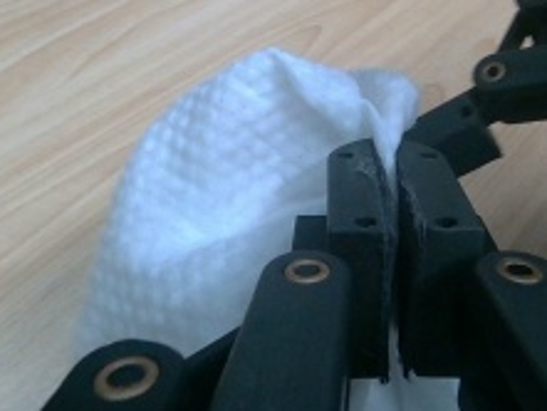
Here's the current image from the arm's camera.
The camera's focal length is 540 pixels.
Judging from the image, how far is the white wipe at (241, 169) from the point at (305, 295)?
37 mm
What's the spatial distance between the point at (43, 97) and the point at (65, 278)?
81 mm
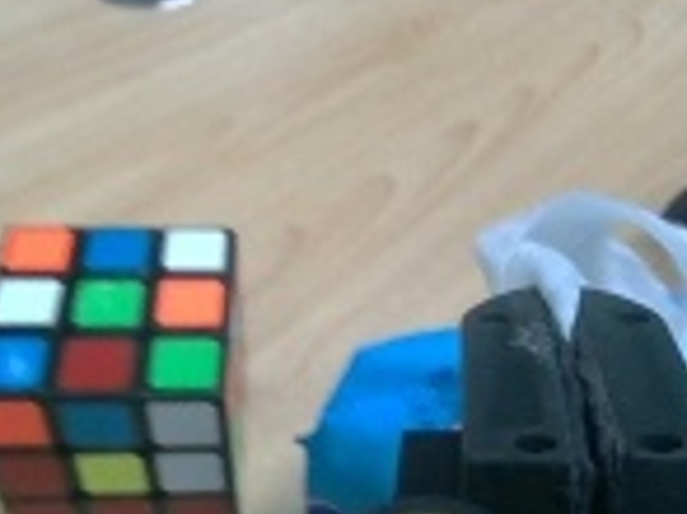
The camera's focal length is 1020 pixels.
Judging from the image, how far is the pack at (380, 399) from the point at (198, 422)?
44 mm
What's the spatial distance between the point at (539, 119) and the point at (58, 16)?
203 mm
